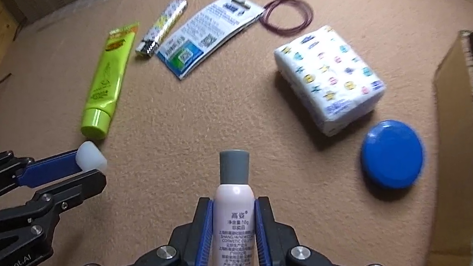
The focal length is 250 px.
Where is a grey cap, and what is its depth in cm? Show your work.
Location: (234, 167)
Edge pixels: (234, 150), (234, 184)
Size in pixels = 184 - 150 = 34 px
Real size ≈ 1.6 cm
Distance = focal length * real size / size in pixels = 250 * 1.6 / 34 = 11.8 cm
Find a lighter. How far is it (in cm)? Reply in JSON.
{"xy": [163, 27], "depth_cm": 24.9}
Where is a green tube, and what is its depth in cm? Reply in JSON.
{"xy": [108, 80], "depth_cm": 23.8}
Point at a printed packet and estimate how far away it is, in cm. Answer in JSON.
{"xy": [209, 33], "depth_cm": 22.9}
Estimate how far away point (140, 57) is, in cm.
25.4
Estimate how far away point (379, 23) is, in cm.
19.7
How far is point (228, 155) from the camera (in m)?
0.121
